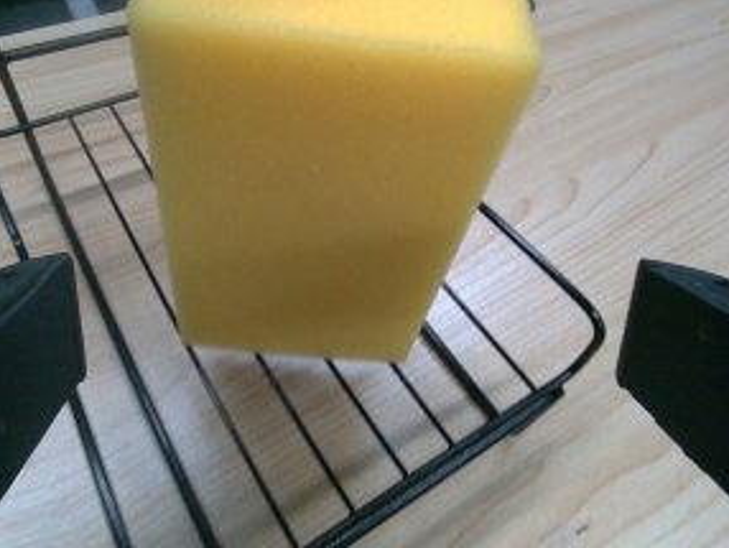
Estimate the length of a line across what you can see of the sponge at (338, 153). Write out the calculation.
True size ≈ 6.6 cm
Edges: (148, 132), (490, 170)
Size in the image = √((490 - 148)² + (170 - 132)²) = 344 px
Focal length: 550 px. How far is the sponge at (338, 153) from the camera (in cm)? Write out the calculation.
Distance = focal length · true size / size in the image = 550 · 6.6 / 344 = 10.6 cm
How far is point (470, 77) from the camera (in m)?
0.093
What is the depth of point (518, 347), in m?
0.219
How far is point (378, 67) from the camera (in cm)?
9.2
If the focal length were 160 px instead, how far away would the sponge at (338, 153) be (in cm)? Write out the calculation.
Distance = focal length · true size / size in the image = 160 · 6.6 / 344 = 3.1 cm
